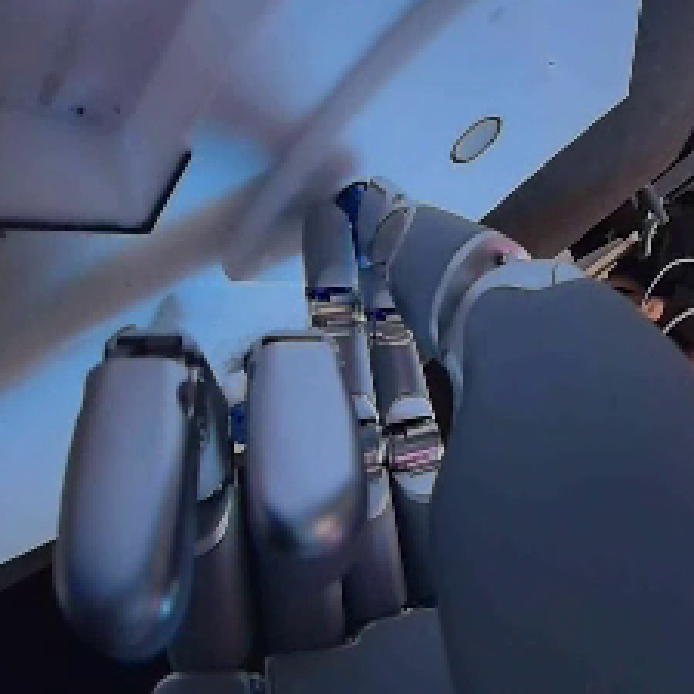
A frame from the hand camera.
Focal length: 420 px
What's the distance between point column 365, row 100 and point column 180, row 208? Use millimetres. Just the number. 53
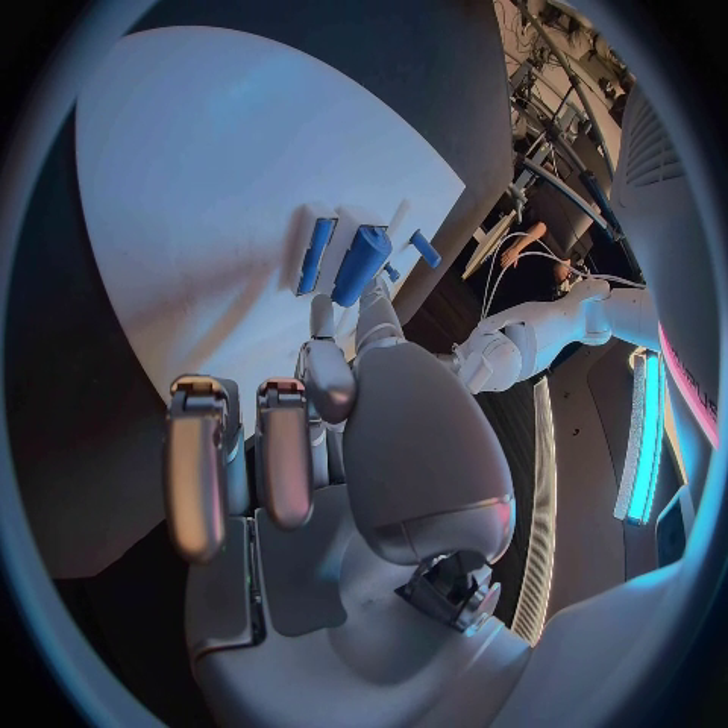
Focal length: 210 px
What's the distance between point column 210, row 328 and point column 439, row 213? Use millimetres. Just the number. 298
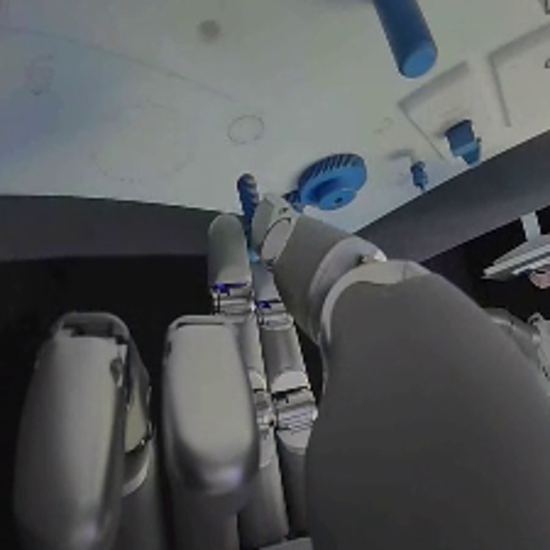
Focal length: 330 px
What's the distance between point column 348, row 165 and point column 509, row 160? Use millimetres. Just the number. 229
